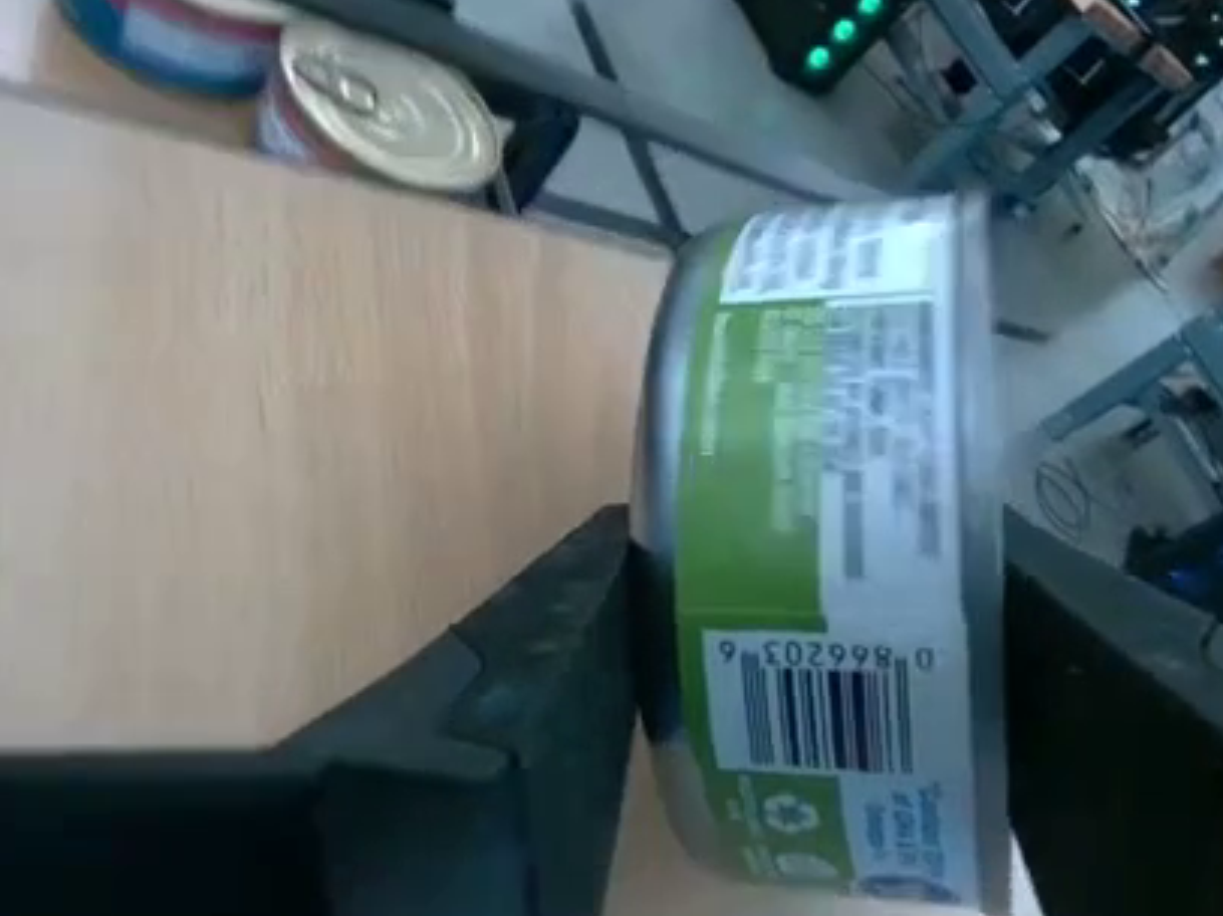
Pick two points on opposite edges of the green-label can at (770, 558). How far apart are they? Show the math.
Actual span ≈ 3.3 cm
Endpoints: (634, 560), (1004, 555)
Span in pixels = √((1004 − 634)² + (560 − 555)²) = 370 px
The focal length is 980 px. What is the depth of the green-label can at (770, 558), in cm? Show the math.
Depth = focal length × actual span ÷ span in pixels = 980 × 3.3 ÷ 370 = 8.7 cm
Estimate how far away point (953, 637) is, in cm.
8.4
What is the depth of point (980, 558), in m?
0.084
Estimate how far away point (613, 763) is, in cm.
9.4
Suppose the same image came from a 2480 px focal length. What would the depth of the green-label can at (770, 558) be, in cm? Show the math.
Depth = focal length × actual span ÷ span in pixels = 2480 × 3.3 ÷ 370 = 22.1 cm
